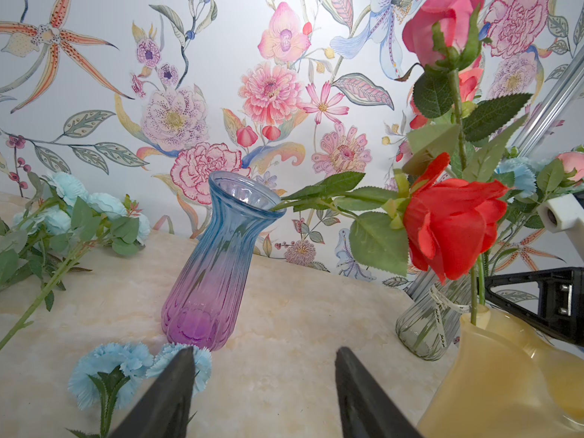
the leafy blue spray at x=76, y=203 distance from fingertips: 40.7 cm
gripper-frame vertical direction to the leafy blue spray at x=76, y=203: down
